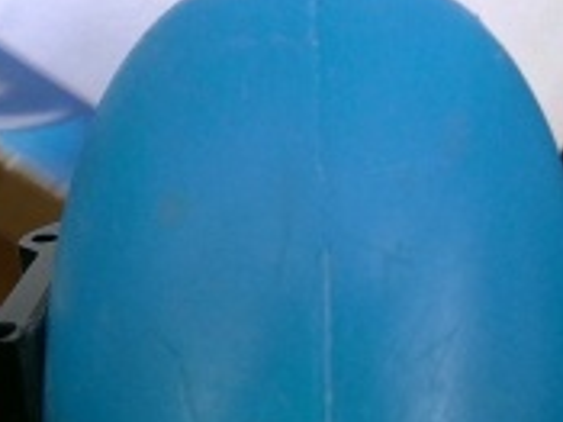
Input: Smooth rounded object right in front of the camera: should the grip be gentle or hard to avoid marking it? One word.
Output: Gentle
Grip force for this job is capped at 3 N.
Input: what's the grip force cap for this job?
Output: 3 N max
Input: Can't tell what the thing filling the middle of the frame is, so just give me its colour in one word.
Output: Blue
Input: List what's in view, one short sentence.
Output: A big smooth blue rounded object with a seam, a dark part with holes at the left, and a blurry brown, blue and white background.
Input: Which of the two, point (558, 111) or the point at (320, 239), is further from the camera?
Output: point (558, 111)
